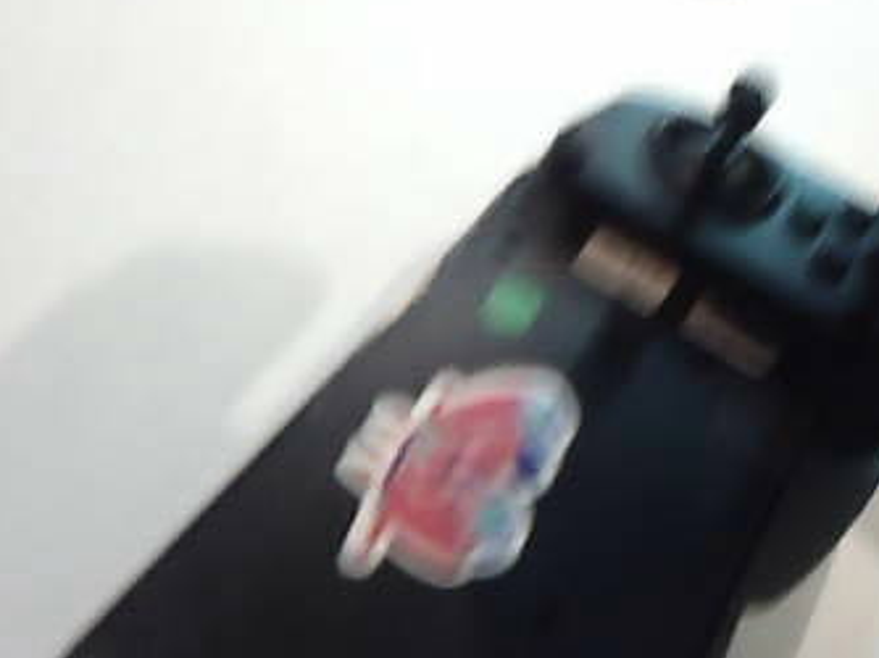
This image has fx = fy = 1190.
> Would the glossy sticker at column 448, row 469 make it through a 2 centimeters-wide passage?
no
